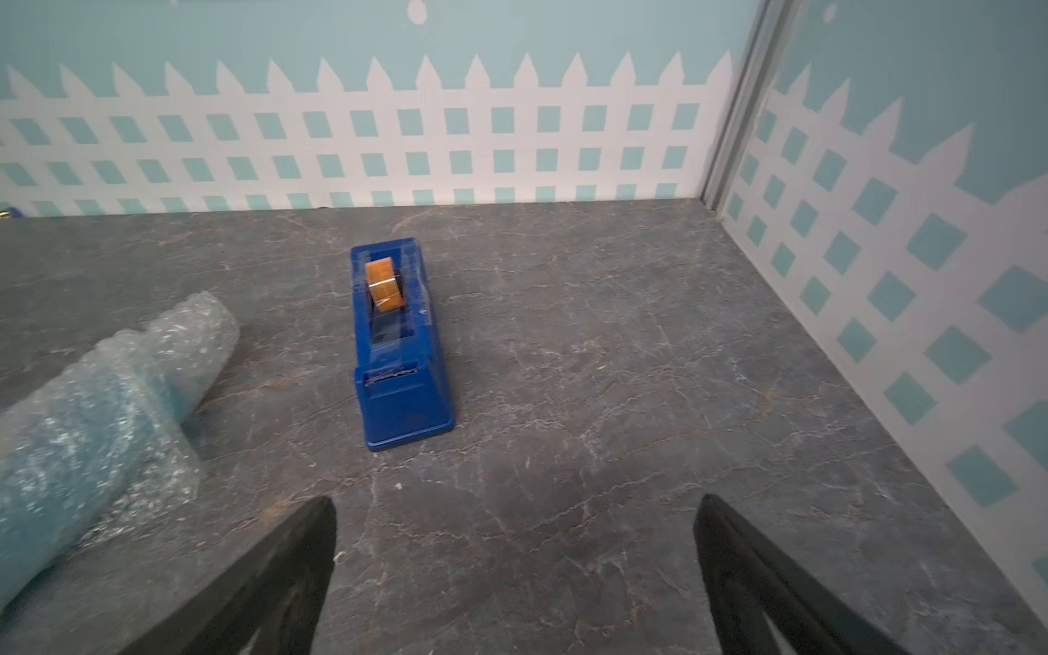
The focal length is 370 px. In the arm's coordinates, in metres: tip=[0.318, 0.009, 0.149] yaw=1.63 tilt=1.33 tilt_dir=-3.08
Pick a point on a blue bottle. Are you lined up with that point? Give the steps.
Blue bottle: pixel (85, 420)
Spot straight below the gripper: (521, 648)
Gap right in the picture ≈ -0.250 m
Gap up in the picture ≈ 0.084 m
Picture right, in the arm's axes = (cos(yaw), sin(yaw)) = (cos(1.63), sin(1.63)) = (-0.059, 0.998)
Picture up, in the arm's axes = (-sin(yaw), cos(yaw)) = (-0.998, -0.059)
Move = gap right · picture right + gap up · picture up = -0.250 · (-0.059, 0.998) + 0.084 · (-0.998, -0.059) = (-0.069, -0.254) m
Goal = tip + move = (0.318, 0.009) + (-0.069, -0.254) = (0.249, -0.245) m
Distance to move = √((-0.069)² + (-0.254)²) = 0.263 m
Lined up (within 0.02 m)? 0.263 ≥ 0.02, so no
